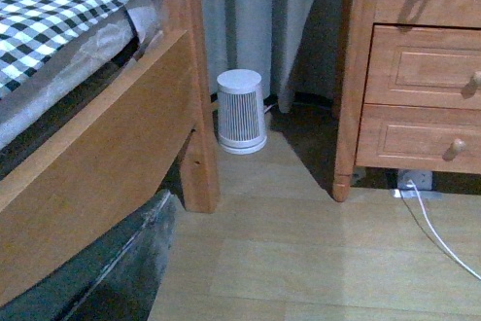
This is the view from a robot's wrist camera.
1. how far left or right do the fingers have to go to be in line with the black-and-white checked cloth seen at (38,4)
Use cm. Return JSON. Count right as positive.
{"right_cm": -25.0}
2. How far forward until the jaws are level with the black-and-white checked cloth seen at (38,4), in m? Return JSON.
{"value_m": 0.295}
